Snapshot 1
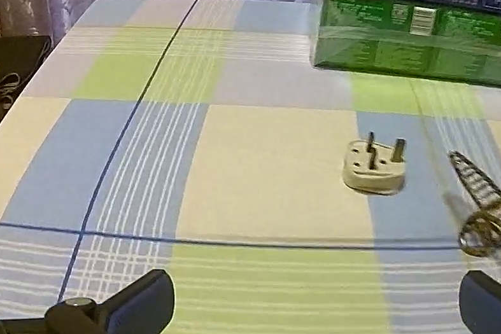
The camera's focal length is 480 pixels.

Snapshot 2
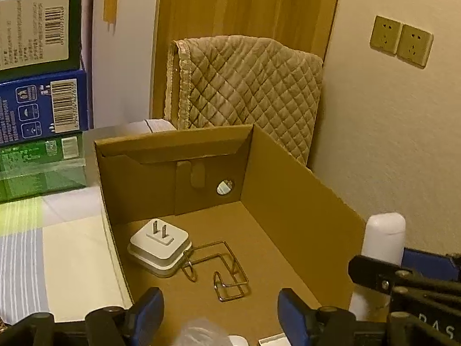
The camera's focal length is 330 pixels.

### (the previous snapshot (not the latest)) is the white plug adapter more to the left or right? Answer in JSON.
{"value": "right"}

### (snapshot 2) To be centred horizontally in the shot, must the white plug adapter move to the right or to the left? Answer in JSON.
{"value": "right"}

